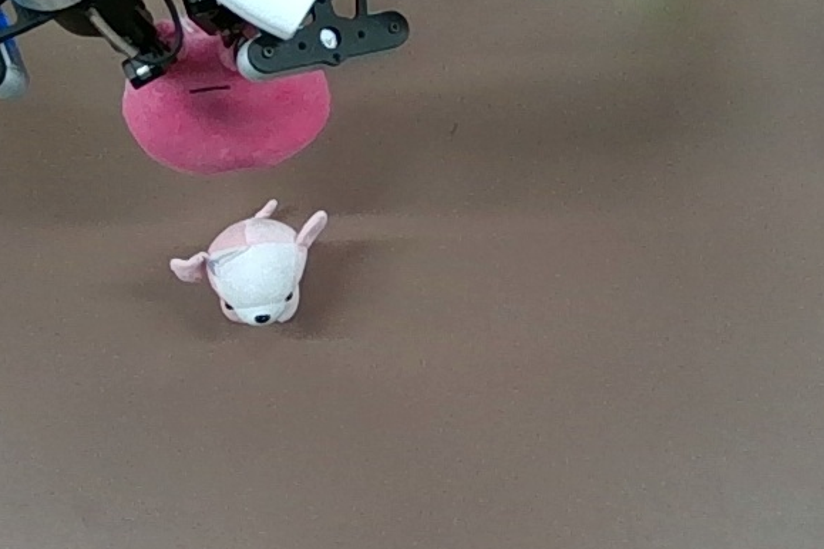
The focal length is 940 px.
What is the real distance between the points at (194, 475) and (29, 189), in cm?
42.0
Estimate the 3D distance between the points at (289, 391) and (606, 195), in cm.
45.9
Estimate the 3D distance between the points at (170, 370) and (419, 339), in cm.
29.3
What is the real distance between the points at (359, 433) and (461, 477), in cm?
12.4
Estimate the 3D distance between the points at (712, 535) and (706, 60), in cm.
60.0
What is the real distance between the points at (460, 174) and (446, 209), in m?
0.054
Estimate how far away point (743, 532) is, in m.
1.013
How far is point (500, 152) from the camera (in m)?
1.181
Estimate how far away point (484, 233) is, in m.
1.143
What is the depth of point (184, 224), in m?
1.158
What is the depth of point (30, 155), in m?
1.197
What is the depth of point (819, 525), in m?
1.014
